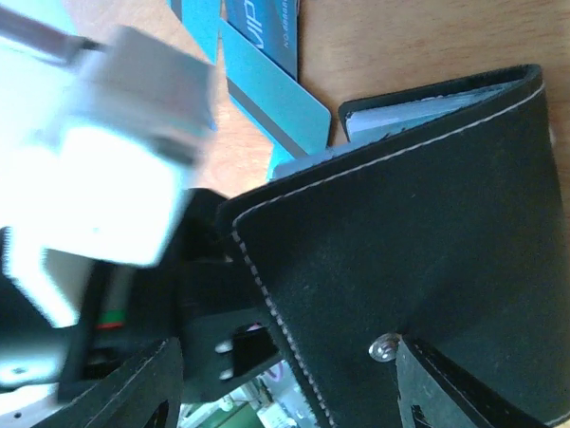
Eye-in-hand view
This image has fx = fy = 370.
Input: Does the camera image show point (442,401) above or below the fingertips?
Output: Below
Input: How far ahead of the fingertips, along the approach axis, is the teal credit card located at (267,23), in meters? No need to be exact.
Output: 0.11
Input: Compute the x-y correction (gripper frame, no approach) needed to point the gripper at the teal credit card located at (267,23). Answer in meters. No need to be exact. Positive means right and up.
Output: -0.01, 0.08
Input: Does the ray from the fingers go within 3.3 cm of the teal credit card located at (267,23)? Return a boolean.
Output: False
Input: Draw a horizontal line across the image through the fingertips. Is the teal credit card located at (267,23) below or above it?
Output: Above
